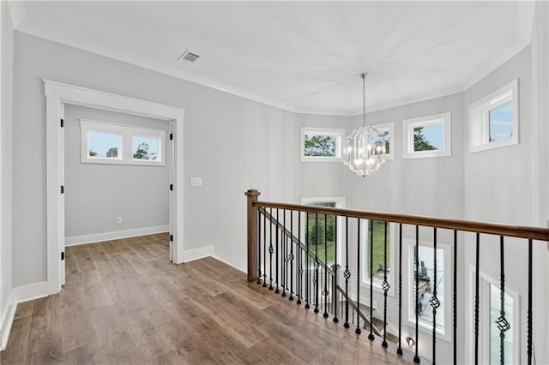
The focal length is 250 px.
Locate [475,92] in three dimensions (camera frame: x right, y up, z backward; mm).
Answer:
(3081, 1386, -3816)

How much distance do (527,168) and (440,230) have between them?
2.08 m

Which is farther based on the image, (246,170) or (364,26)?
(246,170)

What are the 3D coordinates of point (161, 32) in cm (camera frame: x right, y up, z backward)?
(-116, 154, -255)

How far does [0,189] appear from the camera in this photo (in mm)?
1745

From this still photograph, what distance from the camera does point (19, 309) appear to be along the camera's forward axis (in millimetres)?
2213

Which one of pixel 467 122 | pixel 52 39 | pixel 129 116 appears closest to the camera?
pixel 52 39

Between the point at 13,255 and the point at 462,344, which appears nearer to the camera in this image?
the point at 13,255

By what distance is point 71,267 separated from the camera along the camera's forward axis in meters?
3.27

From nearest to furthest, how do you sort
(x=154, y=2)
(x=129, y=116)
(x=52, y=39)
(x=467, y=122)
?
(x=154, y=2) < (x=52, y=39) < (x=467, y=122) < (x=129, y=116)

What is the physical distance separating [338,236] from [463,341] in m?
2.77

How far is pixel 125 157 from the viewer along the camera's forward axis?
4988mm

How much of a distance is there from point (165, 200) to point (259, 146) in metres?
2.60

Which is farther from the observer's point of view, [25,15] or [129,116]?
[129,116]

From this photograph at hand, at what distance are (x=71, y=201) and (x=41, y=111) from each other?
252 centimetres

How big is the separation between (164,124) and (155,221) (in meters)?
2.13

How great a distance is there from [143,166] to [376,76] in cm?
471

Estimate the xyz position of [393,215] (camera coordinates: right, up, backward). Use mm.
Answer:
(808, -225, -1695)

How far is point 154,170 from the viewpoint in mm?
5426

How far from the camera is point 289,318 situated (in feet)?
7.00

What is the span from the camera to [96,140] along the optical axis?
4691 millimetres

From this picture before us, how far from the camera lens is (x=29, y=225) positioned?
2.41 meters

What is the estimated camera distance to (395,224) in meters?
4.97
